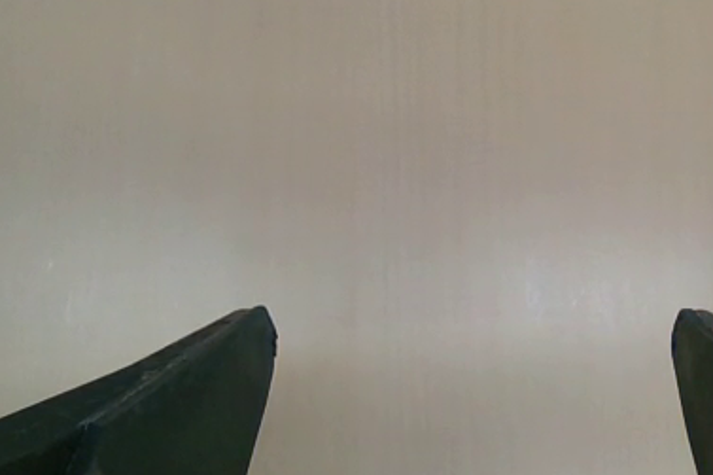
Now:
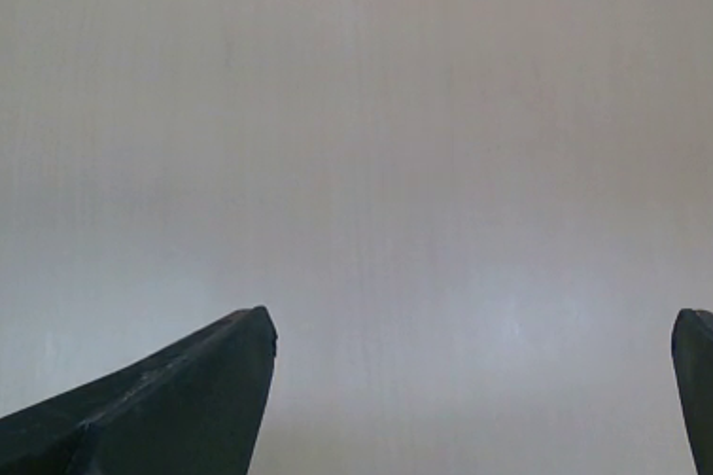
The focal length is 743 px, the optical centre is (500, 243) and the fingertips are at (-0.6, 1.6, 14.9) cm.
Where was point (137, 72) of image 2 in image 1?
[166, 30]
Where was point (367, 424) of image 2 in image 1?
[383, 394]
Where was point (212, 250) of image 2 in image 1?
[236, 213]
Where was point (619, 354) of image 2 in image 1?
[638, 333]
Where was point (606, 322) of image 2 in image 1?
[627, 300]
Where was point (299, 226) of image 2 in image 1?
[324, 192]
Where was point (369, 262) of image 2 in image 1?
[393, 231]
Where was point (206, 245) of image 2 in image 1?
[229, 208]
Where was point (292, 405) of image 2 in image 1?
[309, 373]
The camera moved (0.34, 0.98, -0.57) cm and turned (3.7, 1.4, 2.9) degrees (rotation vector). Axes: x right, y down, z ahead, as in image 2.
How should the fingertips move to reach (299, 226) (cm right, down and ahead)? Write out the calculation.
Match in image 1: (324, 192)
Lens distortion: small
With the camera's turn undone = (324, 192) rotated by (-3.7, -1.4, -2.9) degrees = (304, 249)
Disparity in y = 249 − 226 = 23 px
Pixels from centre = 249 − 243 = 6 px
Depth = (focal length × move down − pixels from centre × move ahead) ÷ disparity = (743 × 0.98 − 6 × (-0.57)) ÷ 23 = (728.14 − (-3.42)) ÷ 23 = 731.56 ÷ 23 = 31.8 cm
Right of the camera = (x − centre x) × depth ÷ focal length = (299 − 500) × 31.8 ÷ 743 = -8.6 cm
Down from the camera = (y − centre y) × depth ÷ focal length = (226 − 243) × 31.8 ÷ 743 = -0.7 cm
Offset = (right, down, depth) − fingertips = (-8.6, -0.7, 31.8) − (-0.6, 1.6, 14.9) = (-8.0, -2.3, 16.9) cm
Between the fingers? no
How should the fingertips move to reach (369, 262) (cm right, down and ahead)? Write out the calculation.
Match in image 1: (393, 231)
Lens distortion: small
With the camera's turn undone = (393, 231) rotated by (-3.7, -1.4, -2.9) degrees = (375, 285)
Disparity in y = 285 − 262 = 23 px
Pixels from centre = 285 − 243 = 42 px
Depth = (focal length × move down − pixels from centre × move ahead) ÷ disparity = (743 × 0.98 − 42 × (-0.57)) ÷ 23 = (728.14 − (-23.94)) ÷ 23 = 752.08 ÷ 23 = 32.7 cm
Right of the camera = (x − centre x) × depth ÷ focal length = (369 − 500) × 32.7 ÷ 743 = -5.8 cm
Down from the camera = (y − centre y) × depth ÷ focal length = (262 − 243) × 32.7 ÷ 743 = 0.8 cm
Offset = (right, down, depth) − fingertips = (-5.8, 0.8, 32.7) − (-0.6, 1.6, 14.9) = (-5.2, -0.8, 17.8) cm
Between the fingers? no
